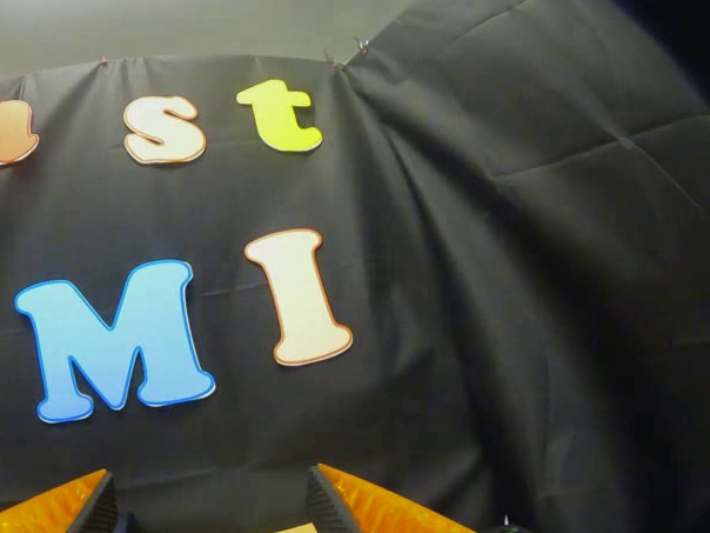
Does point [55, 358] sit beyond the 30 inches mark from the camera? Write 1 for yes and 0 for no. 0
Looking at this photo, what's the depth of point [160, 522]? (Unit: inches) 18.4
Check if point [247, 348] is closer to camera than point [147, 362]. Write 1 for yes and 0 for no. 0
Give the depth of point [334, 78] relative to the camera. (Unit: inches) 44.9
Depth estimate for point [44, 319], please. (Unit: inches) 19.4
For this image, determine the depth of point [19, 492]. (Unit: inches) 13.9
